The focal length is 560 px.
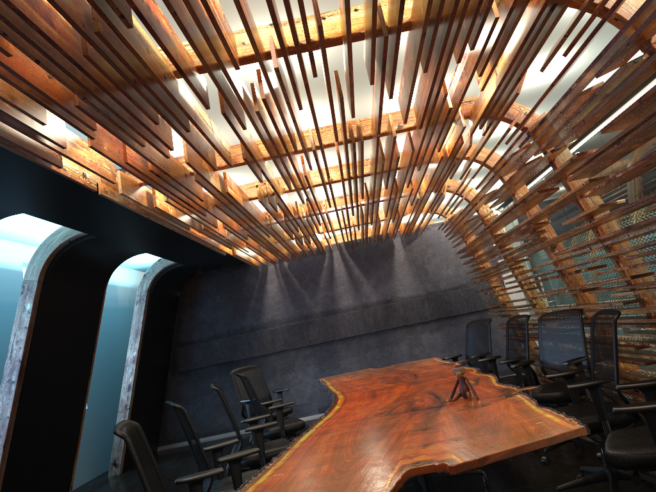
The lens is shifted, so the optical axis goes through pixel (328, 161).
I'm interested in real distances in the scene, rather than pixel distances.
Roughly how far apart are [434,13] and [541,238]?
3.78 metres

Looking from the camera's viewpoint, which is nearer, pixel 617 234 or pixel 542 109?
pixel 617 234

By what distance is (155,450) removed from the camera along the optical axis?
10274 mm

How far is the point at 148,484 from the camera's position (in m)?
2.89

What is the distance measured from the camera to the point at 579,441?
387 cm

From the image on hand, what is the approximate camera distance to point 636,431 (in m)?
3.32

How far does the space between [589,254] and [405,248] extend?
4.23 m

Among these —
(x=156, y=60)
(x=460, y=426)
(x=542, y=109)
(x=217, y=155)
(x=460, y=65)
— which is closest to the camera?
(x=156, y=60)

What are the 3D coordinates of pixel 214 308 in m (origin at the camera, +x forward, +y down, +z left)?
(11.00, 2.87, 2.21)

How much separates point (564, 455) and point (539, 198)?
2.35m

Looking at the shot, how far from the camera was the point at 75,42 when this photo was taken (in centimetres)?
268

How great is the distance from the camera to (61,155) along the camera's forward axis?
12.1 feet

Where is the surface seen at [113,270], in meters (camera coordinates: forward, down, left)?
(7.94, 1.54, 3.04)

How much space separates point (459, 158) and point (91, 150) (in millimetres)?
3714

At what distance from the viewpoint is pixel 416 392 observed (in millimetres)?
5028

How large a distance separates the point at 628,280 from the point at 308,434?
2.89 metres

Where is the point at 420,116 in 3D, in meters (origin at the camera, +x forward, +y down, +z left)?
(4.45, -0.35, -0.73)

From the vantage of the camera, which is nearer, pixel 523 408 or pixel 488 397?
pixel 523 408

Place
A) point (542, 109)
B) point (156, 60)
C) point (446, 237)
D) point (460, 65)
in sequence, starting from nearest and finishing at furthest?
point (156, 60)
point (460, 65)
point (542, 109)
point (446, 237)

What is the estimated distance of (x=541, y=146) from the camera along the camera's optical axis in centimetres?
464

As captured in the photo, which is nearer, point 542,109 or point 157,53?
point 157,53

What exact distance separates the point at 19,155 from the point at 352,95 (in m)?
2.34

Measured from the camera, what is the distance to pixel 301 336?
35.2 feet
